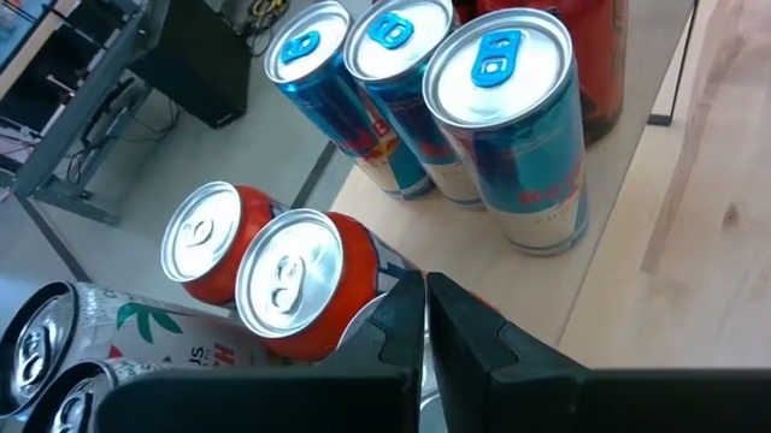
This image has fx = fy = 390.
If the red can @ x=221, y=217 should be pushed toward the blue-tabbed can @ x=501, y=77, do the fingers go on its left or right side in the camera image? left
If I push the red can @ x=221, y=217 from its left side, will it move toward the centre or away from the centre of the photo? toward the centre
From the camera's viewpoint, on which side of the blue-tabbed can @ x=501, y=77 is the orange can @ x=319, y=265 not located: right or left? right
